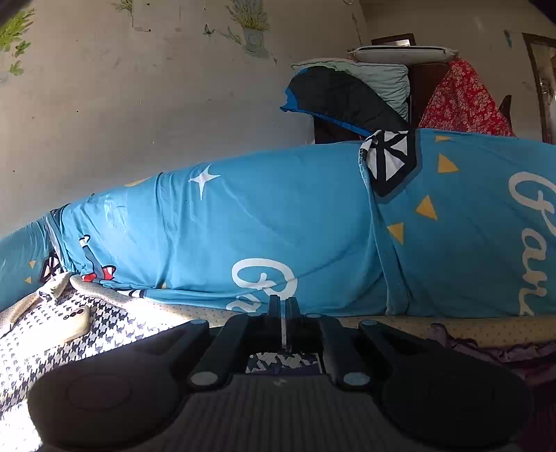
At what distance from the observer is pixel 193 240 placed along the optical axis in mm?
297

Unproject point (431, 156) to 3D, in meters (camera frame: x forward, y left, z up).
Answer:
(0.190, -0.133, 0.073)

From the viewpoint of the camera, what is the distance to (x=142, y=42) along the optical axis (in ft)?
2.117

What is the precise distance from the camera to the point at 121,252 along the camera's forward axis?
1.213ft

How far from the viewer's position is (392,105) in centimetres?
88.0

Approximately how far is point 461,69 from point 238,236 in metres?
1.030

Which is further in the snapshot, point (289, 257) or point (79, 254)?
point (79, 254)

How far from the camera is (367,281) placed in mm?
219

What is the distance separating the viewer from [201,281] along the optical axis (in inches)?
11.90

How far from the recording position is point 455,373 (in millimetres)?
48

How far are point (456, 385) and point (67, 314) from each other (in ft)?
1.565

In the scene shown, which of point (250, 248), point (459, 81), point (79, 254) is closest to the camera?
point (250, 248)

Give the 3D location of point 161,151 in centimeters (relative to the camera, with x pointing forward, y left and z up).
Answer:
(80.5, 41.2, 31.3)

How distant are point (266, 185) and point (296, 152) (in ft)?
0.149

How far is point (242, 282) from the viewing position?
278mm

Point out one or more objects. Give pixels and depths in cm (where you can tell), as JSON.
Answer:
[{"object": "scuffed wall", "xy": [174, 87], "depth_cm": 78.9}, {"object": "garment", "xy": [513, 354]}, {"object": "smooth blue bolster", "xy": [243, 223], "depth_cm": 26.6}]

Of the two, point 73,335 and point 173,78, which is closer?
point 73,335

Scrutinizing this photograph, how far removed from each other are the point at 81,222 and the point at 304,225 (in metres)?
0.464
